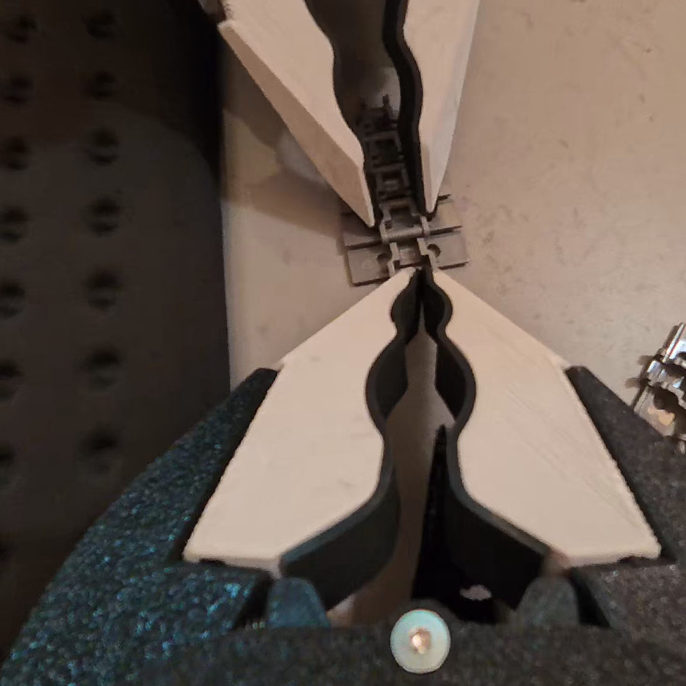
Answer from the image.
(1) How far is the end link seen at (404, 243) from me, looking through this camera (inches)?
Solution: 6.3 in
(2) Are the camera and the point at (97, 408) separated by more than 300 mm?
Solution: No
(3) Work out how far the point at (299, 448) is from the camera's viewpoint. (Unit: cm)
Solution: 8.1 cm
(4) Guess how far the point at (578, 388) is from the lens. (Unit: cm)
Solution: 8.4 cm
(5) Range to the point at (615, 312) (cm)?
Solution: 14.8 cm
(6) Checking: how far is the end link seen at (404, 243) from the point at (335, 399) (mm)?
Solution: 85 mm
